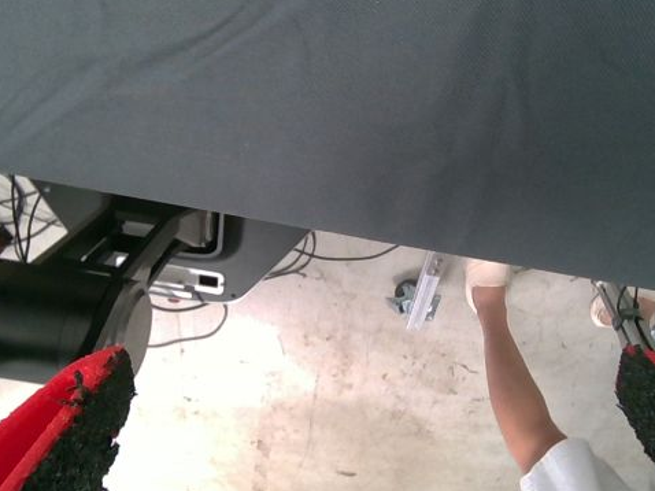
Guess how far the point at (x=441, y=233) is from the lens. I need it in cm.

25.6 cm.

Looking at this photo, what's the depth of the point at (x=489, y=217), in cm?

24.8 cm.

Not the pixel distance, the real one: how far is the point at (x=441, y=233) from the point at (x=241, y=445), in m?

1.813 m.

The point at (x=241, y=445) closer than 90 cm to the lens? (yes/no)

No.

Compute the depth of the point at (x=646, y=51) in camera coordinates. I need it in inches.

7.8 in.

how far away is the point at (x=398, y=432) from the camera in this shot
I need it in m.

1.802 m.

